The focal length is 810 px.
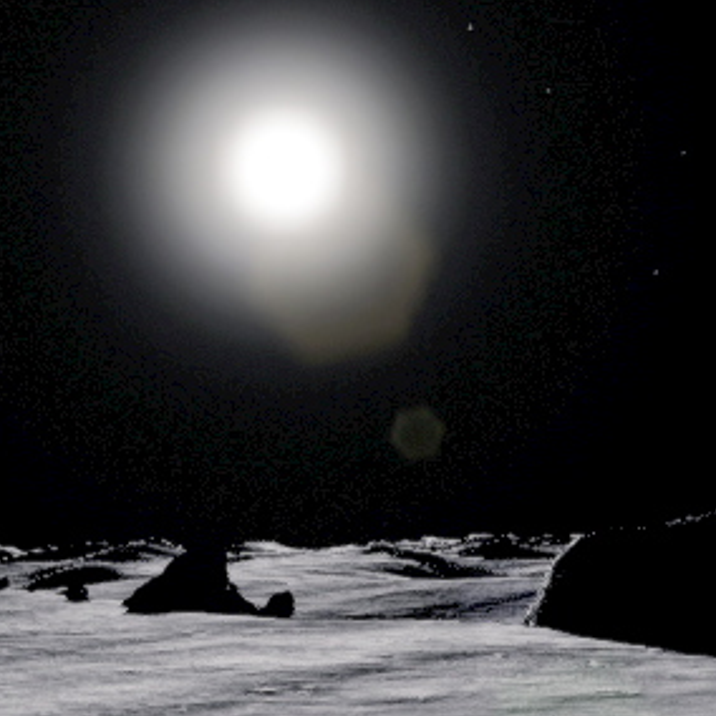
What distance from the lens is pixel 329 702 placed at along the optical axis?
15360mm

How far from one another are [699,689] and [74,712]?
41.6 feet

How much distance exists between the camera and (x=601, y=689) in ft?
48.4

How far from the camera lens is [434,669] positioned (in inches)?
748

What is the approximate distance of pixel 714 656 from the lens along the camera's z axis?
2074cm

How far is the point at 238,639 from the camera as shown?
29.5 m

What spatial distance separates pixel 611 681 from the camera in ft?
51.3

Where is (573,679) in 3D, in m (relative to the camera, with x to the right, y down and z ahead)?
(4.71, 7.11, 16.23)

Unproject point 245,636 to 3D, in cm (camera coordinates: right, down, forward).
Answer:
(-429, 1107, 3047)

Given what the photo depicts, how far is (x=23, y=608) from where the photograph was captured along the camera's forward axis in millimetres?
58983

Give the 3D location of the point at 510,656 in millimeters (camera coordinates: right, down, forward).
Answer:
(4164, 8266, 20539)

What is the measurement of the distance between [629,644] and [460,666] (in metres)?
8.82

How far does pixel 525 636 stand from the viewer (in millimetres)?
26891

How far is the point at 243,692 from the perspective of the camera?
57.1 ft

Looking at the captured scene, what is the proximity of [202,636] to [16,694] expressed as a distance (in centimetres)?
1250
